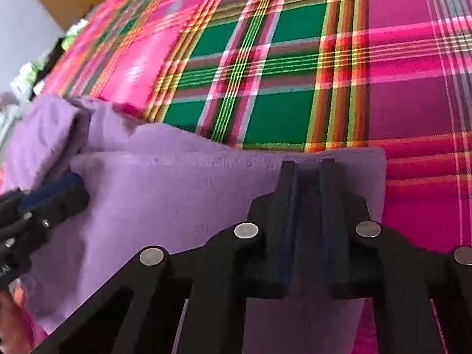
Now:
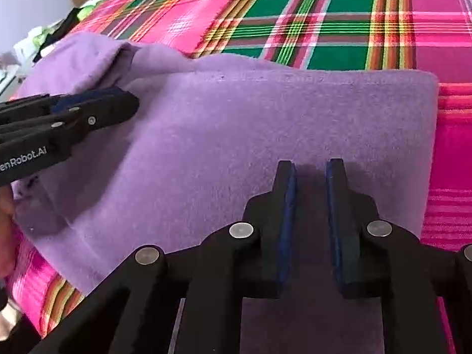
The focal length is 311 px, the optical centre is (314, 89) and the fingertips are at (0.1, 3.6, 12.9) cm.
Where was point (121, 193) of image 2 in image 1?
[92, 283]
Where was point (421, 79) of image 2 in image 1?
[366, 159]
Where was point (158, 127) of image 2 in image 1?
[110, 215]
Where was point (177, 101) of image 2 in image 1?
[123, 185]
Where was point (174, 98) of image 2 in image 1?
[121, 182]
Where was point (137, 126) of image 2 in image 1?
[93, 214]
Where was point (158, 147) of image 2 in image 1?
[113, 236]
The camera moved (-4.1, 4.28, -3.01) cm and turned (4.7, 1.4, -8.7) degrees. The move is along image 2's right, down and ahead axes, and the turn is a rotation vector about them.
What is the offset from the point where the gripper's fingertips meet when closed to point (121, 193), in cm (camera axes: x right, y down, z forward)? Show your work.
Match in image 1: (92, 283)
Lens distortion: too large to triangulate
Depth ≈ 13.7 cm
Right of the camera ≈ -10.4 cm
Down from the camera ≈ 5.6 cm
Offset = (right, down, depth) - fingertips = (-10.4, 5.6, 13.7) - (0.1, 3.6, 12.9) = (-10.5, 2.0, 0.8) cm
Between the fingers? no
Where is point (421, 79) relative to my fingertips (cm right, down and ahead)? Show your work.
Match in image 1: (366, 159)
Lens distortion: small
With the camera's turn undone = (366, 159) rotated by (-4.7, -1.4, 8.7) degrees = (346, 193)
Parallax in y = 193 - 79 = 114 px
Pixels from centre = 193 - 89 = 104 px
Depth = (focal length * move down - pixels from centre * move ahead) / parallax = (311 * 4.28 - 104 * (-3.01)) / 114 = (1331.08 - (-313.04)) / 114 = 1644.12 / 114 = 14.4 cm
Right of the camera ≈ 5.2 cm
Down from the camera ≈ -0.5 cm
Offset = (right, down, depth) - fingertips = (5.2, -0.5, 14.4) - (0.1, 3.6, 12.9) = (5.1, -4.1, 1.5) cm
Between the fingers? no
